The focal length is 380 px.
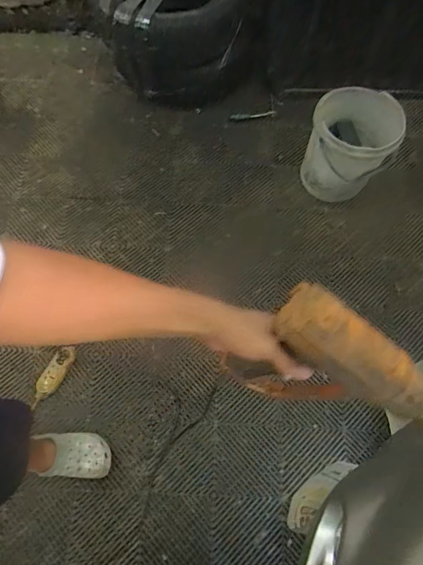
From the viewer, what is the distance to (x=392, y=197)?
1.473 metres

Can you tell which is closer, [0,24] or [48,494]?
[48,494]

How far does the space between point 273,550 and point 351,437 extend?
0.378 m

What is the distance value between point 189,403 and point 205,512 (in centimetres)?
31.0

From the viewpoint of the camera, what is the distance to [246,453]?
1.163 metres

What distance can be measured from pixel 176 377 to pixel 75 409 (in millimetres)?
333

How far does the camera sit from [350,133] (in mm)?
1482

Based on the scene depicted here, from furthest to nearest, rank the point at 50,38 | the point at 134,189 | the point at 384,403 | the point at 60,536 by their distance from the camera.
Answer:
the point at 50,38
the point at 134,189
the point at 60,536
the point at 384,403

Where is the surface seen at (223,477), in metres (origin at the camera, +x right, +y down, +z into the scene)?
(0.035, 0.586, 1.135)

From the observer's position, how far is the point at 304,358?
1.459 ft

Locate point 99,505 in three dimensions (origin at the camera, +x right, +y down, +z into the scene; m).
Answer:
(-0.326, 0.649, 1.097)

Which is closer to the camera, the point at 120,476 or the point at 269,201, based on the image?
the point at 120,476

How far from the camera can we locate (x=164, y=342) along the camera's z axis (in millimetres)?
1248

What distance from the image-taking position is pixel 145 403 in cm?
124.1

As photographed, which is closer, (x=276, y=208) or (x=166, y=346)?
(x=166, y=346)

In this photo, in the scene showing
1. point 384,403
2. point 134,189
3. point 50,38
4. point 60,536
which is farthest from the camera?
point 50,38

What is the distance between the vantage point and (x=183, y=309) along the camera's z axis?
41.6 centimetres

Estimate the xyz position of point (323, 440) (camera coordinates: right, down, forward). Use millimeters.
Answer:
(334, 470, 1127)

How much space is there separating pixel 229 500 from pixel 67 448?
49.7cm

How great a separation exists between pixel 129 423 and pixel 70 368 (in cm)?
25.7

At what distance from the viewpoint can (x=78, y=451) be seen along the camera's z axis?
110.4 cm

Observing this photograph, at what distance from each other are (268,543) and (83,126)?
63.81 inches

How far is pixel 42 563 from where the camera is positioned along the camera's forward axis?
1012mm
